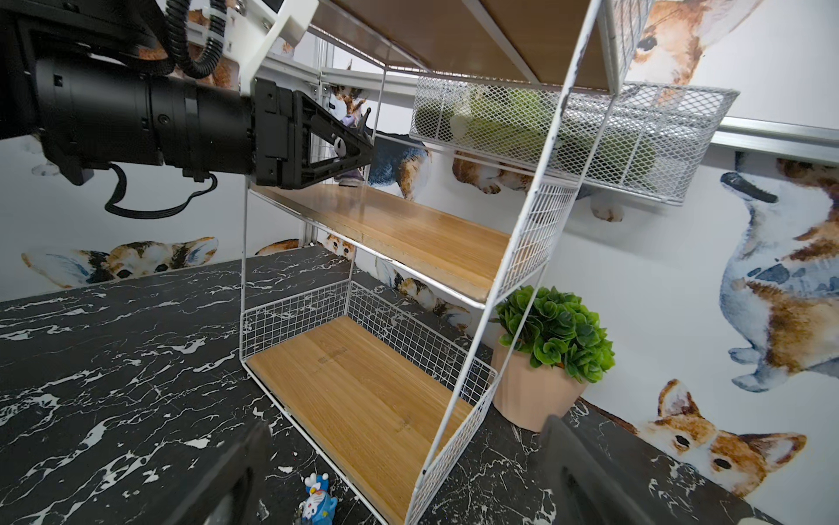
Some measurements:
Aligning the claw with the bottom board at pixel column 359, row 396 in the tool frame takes 68 millimetres to the left and 243 millimetres down.
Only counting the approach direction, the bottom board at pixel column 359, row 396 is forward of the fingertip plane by 224 millimetres.
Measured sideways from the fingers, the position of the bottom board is 68 millimetres to the left.
